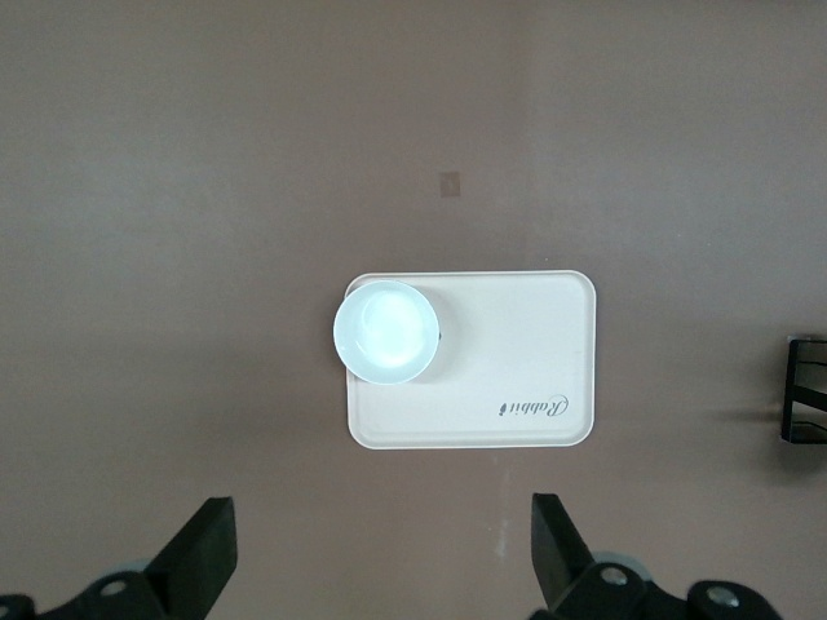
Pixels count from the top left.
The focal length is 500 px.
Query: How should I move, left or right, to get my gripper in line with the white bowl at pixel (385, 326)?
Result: Left
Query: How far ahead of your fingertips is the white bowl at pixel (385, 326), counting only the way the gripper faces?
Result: 43.7 cm
